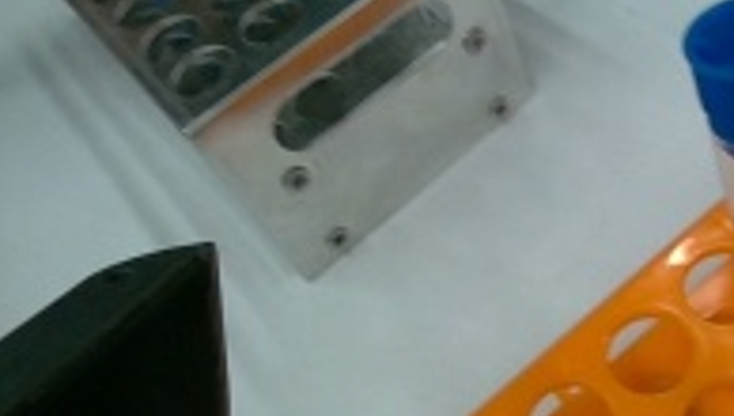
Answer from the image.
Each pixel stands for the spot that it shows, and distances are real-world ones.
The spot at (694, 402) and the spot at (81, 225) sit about twenty-five centimetres from each other.
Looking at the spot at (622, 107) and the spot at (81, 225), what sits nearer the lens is the spot at (622, 107).
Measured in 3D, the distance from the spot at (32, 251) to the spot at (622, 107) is twenty-three centimetres.
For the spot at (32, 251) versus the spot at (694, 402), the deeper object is the spot at (32, 251).
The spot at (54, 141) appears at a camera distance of thirty-eight centimetres.
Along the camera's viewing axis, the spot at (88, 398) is seven centimetres out.
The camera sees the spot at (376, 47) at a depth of twenty-six centimetres.
